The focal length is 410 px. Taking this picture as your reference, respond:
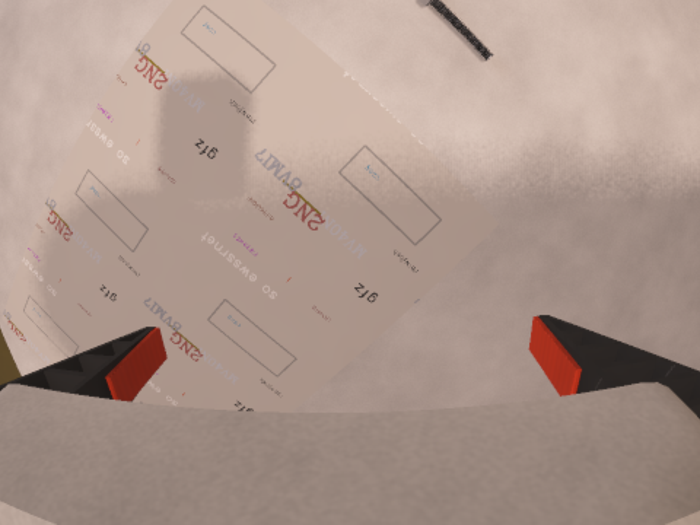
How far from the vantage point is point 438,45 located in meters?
0.178

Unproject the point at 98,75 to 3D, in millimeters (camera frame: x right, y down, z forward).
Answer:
(-144, -106, 186)

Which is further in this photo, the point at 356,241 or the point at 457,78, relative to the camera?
the point at 356,241

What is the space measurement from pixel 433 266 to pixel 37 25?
288 mm

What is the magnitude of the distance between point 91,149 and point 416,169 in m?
0.185

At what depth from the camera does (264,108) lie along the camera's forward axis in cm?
19.1

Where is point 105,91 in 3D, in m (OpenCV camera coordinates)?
(-0.138, -0.096, 0.189)

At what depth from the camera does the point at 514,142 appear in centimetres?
19.1

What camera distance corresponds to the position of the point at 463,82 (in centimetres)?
18.3

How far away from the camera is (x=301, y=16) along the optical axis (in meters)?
0.176

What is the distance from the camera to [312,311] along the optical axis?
0.224 metres

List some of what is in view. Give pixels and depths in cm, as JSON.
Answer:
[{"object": "bolt", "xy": [460, 26], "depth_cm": 16.8}]

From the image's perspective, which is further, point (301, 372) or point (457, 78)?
point (301, 372)

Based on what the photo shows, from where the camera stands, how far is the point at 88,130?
0.644 feet

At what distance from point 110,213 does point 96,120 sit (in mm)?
55

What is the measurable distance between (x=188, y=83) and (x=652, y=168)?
26.2 centimetres

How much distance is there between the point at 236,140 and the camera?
19.7 centimetres
